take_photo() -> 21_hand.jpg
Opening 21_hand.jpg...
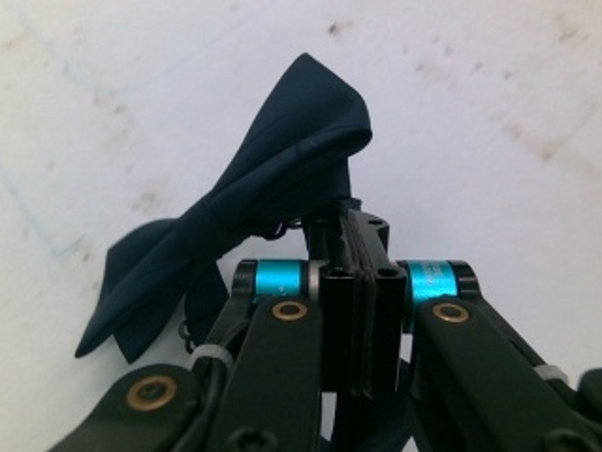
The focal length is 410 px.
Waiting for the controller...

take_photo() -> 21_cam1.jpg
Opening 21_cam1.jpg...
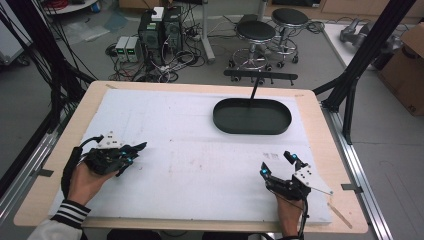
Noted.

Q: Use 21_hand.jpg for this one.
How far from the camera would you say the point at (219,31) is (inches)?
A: 8.6
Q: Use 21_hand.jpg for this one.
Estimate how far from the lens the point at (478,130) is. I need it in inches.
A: 7.2
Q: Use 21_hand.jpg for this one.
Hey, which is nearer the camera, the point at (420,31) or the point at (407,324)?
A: point at (407,324)
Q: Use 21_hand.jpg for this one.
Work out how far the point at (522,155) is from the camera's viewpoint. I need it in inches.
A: 6.9
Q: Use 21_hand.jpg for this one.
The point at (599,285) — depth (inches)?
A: 6.0
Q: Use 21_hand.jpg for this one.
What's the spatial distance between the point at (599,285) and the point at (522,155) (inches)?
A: 2.4
